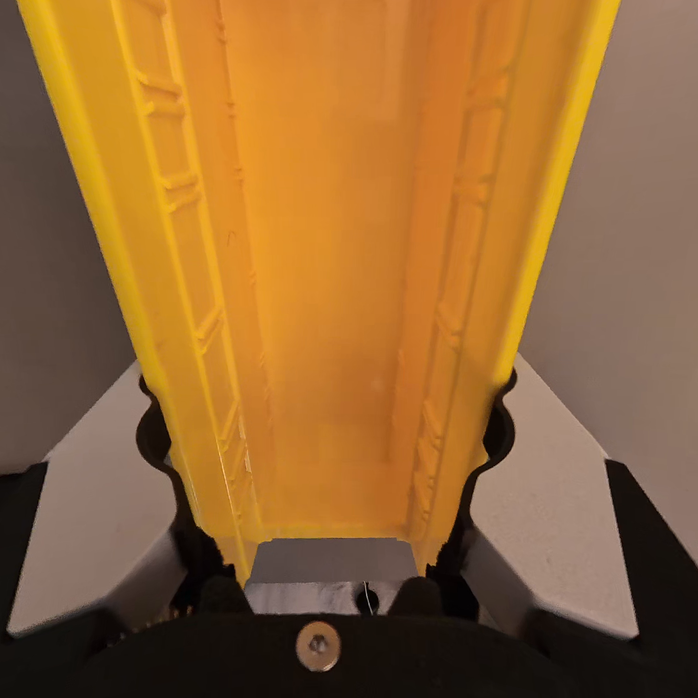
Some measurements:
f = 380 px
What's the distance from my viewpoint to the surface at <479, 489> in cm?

about 7.6 centimetres

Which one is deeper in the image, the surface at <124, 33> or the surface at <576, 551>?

the surface at <124, 33>

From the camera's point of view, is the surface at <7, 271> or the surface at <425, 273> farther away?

the surface at <7, 271>

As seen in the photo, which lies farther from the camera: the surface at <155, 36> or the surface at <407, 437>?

the surface at <407, 437>

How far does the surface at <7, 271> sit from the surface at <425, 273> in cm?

about 29.2 centimetres

